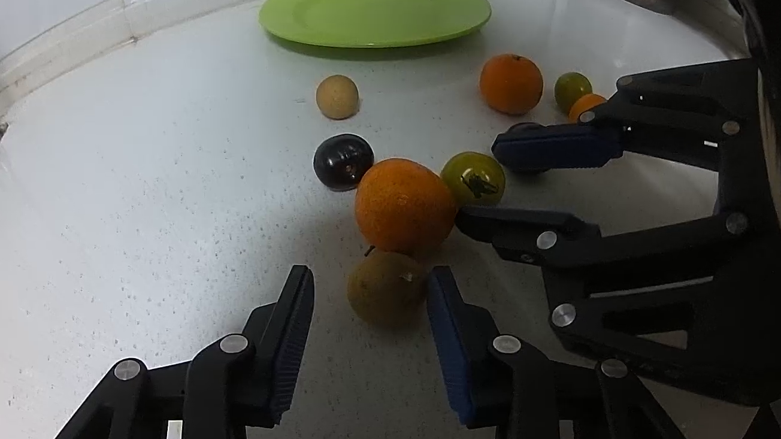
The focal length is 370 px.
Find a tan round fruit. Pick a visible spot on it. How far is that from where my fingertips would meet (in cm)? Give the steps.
Where the fingertips would meet: pixel (368, 276), depth: about 13.1 cm
Tan round fruit: pixel (338, 97), depth: about 20.5 cm
Forward = object depth - fingertip depth = 20.5 - 13.1 = 7.4 cm
Right of the fingertips: about -1.7 cm
Down from the fingertips: about -8.2 cm
Total distance = sqrt(forward^2 + right^2 + down^2) = sqrt(7.4^2 + (-1.7)^2 + (-8.2)^2) = 11.2 cm
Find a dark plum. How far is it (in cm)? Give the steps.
Position in the image: (344, 162)
Edge pixels: (324, 184), (360, 136)
Span in the image = sqrt((360 - 324)^2 + (184 - 136)^2) = 60 px
Physical span: about 2.8 cm
Depth = focal length * physical span / span in the image = 370 * 2.8 / 60 = 17.3 cm
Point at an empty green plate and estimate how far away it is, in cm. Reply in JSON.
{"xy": [374, 8], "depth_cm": 32.9}
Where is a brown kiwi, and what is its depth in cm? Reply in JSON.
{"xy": [384, 287], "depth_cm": 11.5}
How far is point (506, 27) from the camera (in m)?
0.311
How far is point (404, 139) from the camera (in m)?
0.202
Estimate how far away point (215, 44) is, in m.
0.311
